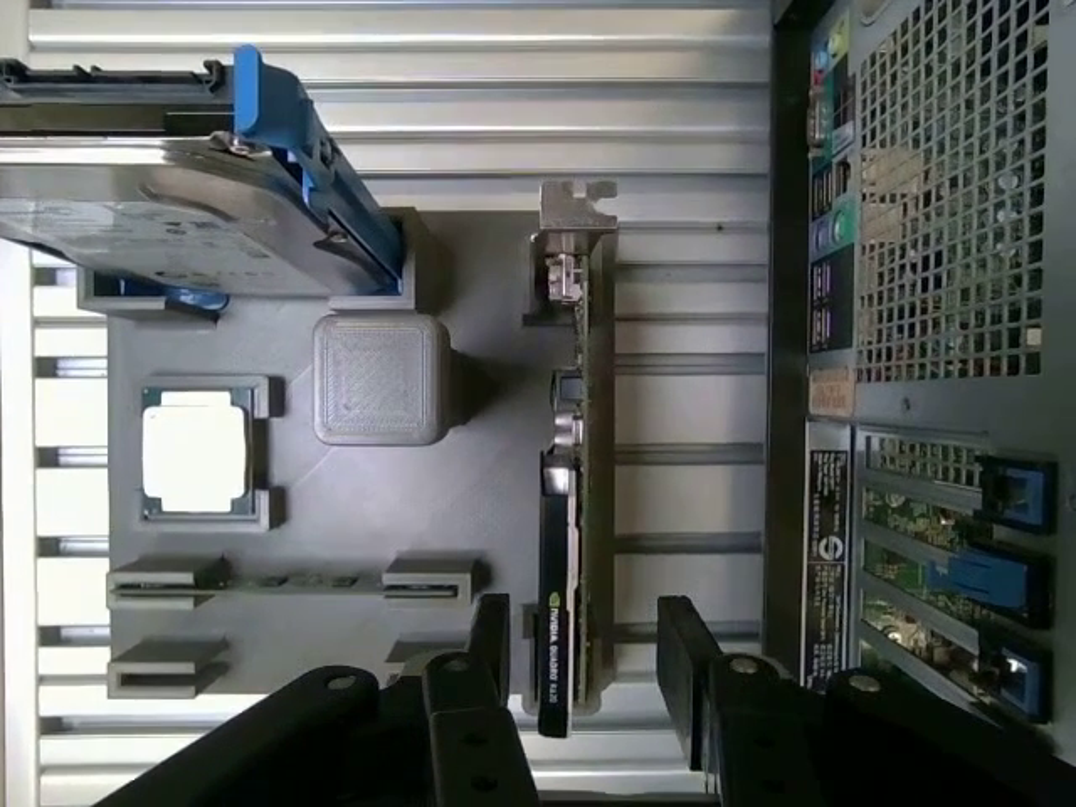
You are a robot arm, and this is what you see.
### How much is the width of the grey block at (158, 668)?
approximately 2.4 cm

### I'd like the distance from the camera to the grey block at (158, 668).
approximately 26.1 cm

